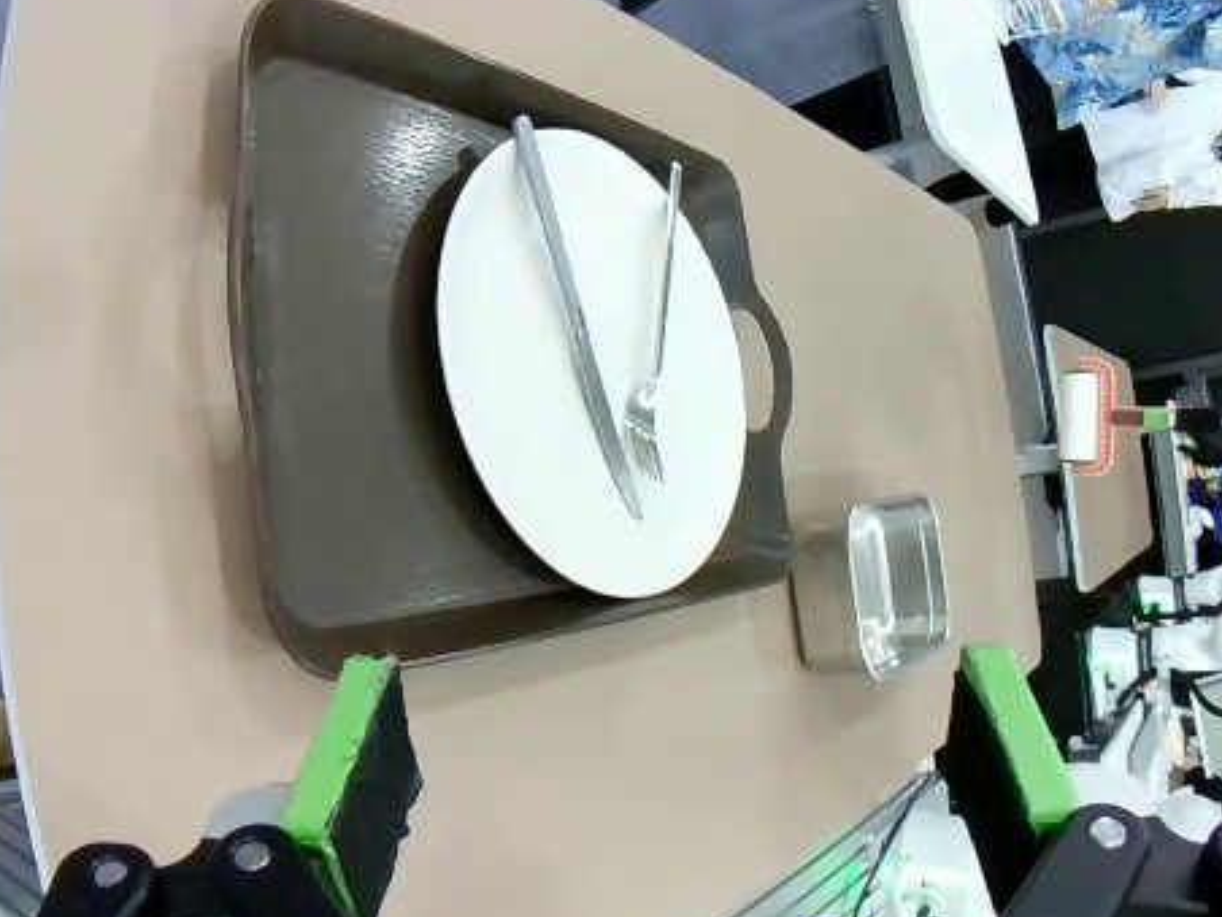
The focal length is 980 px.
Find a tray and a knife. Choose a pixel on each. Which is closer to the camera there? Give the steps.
Tray: at (387, 553), depth ≈ 40.8 cm
Knife: at (598, 404), depth ≈ 51.6 cm
Compare the depths: 40.8 < 51.6
Closer: tray
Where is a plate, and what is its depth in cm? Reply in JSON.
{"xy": [515, 396], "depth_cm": 46.7}
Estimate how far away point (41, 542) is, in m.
0.284
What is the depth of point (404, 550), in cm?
41.4
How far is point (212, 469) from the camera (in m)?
0.346
